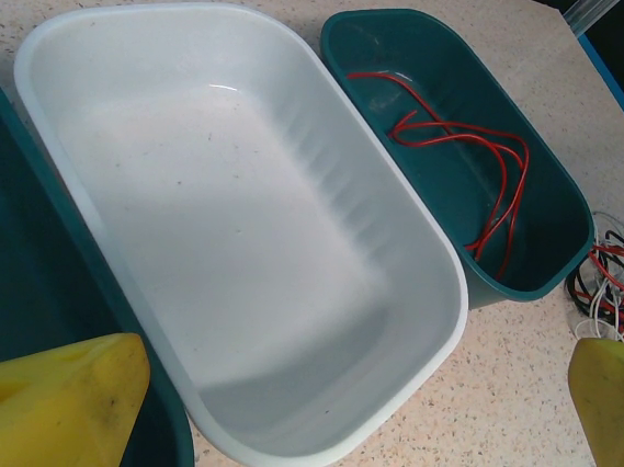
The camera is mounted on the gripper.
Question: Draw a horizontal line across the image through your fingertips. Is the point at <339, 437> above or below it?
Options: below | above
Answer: below

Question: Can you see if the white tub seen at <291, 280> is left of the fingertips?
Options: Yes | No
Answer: Yes

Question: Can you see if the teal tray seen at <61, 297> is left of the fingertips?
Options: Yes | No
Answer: Yes

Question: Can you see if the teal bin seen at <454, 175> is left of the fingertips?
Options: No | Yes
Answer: No

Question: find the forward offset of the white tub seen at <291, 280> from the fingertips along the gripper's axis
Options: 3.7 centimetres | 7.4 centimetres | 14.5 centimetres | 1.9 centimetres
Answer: 14.5 centimetres

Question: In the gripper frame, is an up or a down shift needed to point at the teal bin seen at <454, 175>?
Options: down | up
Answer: down

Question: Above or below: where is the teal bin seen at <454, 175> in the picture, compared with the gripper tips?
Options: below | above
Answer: above

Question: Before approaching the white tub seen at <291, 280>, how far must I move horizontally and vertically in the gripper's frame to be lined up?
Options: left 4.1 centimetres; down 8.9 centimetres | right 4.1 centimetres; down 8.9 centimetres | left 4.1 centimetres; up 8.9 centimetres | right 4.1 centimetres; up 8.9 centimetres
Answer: left 4.1 centimetres; down 8.9 centimetres

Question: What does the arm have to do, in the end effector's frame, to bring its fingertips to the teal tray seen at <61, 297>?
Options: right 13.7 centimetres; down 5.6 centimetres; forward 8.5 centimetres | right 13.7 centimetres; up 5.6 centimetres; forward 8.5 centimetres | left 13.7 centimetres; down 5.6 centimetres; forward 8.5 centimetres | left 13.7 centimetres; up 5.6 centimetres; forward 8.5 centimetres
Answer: left 13.7 centimetres; down 5.6 centimetres; forward 8.5 centimetres

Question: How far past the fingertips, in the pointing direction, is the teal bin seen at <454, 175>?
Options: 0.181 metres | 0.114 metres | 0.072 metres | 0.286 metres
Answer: 0.286 metres

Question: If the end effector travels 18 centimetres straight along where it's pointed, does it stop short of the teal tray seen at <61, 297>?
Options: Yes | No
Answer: No

